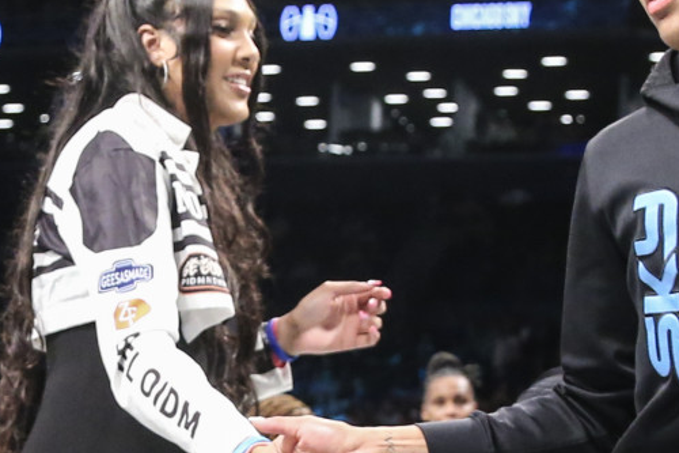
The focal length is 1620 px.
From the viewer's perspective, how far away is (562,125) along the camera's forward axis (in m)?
24.3

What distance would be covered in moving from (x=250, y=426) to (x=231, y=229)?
59 centimetres

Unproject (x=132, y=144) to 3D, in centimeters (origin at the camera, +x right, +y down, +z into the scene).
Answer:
(-32, -13, 261)

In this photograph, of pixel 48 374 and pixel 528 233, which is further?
pixel 528 233

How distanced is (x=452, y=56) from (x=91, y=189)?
2258cm

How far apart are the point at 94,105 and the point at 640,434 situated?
1.13 meters

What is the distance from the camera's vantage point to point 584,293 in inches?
93.6

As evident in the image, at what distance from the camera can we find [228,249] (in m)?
2.78

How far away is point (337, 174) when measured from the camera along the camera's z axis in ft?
84.8

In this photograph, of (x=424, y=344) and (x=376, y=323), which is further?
(x=424, y=344)

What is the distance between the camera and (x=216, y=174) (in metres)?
2.82

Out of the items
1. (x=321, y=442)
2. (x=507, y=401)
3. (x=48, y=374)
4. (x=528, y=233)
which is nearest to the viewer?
(x=321, y=442)

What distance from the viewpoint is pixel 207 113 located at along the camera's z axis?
9.29ft

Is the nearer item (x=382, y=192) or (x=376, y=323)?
(x=376, y=323)

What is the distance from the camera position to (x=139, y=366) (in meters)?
2.36

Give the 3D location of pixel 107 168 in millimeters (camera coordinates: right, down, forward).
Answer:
(-355, -88, 2563)

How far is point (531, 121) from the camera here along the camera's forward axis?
81.2 feet

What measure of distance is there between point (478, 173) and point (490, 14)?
301 cm

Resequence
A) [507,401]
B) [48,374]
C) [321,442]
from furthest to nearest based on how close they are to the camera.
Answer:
[507,401] → [48,374] → [321,442]

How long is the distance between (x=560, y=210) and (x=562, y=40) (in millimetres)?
2711

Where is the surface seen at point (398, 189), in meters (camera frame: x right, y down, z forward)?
(0.95, -0.58, 25.99)

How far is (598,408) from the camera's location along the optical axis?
235 centimetres

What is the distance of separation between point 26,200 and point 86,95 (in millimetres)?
215
